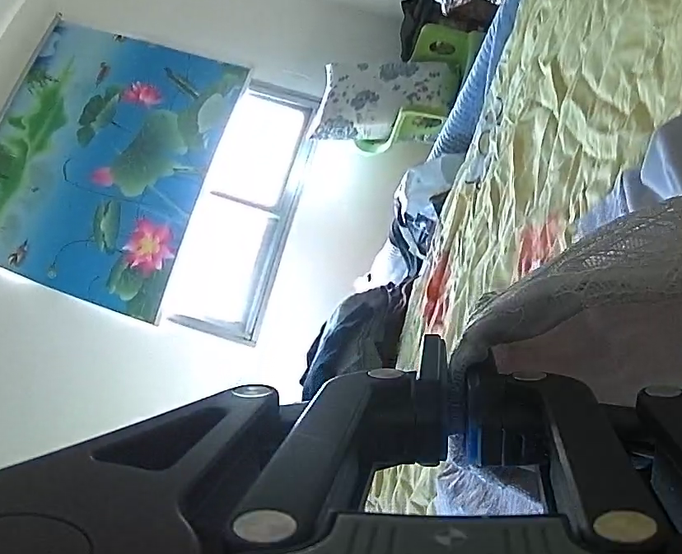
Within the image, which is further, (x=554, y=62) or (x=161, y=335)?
(x=161, y=335)

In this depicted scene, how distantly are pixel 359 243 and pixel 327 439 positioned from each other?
249.5 centimetres

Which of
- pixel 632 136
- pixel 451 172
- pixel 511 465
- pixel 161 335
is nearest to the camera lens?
pixel 511 465

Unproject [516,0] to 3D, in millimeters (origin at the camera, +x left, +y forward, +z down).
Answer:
(-194, 631, -316)

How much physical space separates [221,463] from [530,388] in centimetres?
5.1

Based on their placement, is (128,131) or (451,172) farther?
(128,131)

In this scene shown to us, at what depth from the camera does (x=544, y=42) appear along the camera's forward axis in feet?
1.655

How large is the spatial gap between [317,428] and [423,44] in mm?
2523

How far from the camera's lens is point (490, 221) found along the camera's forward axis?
1.841 feet

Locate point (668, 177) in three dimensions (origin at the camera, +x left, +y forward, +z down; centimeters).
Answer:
(-10.5, 17.7, -3.1)

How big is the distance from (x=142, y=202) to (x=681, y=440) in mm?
2632

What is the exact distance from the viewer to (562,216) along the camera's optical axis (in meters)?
0.370

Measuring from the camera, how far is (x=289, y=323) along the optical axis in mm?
2463

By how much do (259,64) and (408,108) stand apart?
0.948m

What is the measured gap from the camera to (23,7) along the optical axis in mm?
2728

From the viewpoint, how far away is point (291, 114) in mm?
2728

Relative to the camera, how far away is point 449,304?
65.6 centimetres

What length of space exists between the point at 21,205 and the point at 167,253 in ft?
2.449

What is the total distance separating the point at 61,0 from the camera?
108.42 inches

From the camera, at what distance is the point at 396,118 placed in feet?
7.198

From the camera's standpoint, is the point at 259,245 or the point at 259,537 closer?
the point at 259,537

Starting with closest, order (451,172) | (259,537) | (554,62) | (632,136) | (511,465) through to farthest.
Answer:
(259,537) → (511,465) → (632,136) → (554,62) → (451,172)

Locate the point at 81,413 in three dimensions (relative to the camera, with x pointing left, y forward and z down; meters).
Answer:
(1.058, 2.287, 0.564)
